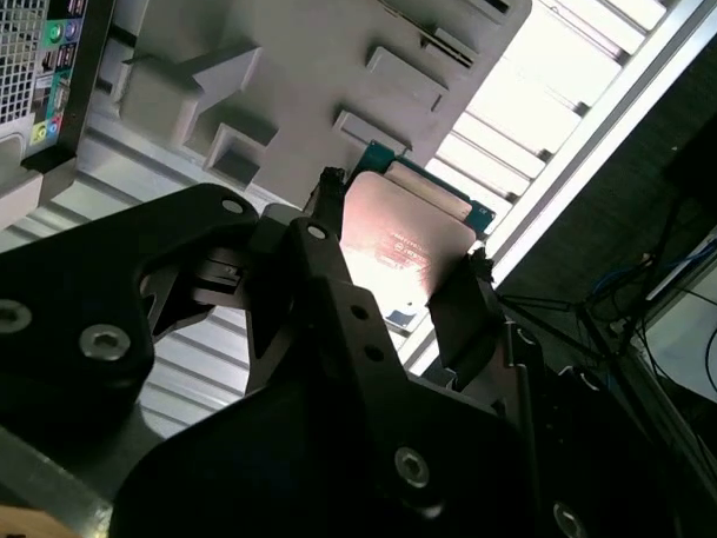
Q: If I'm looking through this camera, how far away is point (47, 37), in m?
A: I'd say 0.278 m.
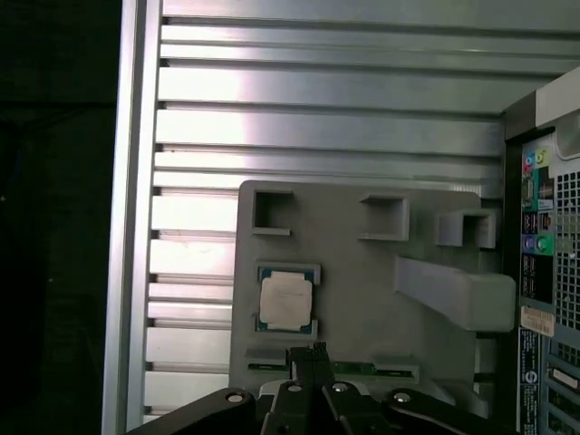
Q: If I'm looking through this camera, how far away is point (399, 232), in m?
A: I'd say 0.289 m.
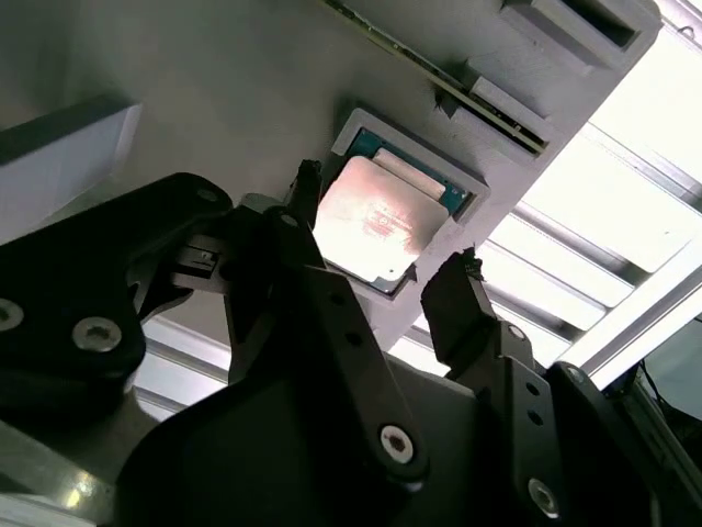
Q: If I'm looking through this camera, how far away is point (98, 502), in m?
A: I'd say 0.054 m.
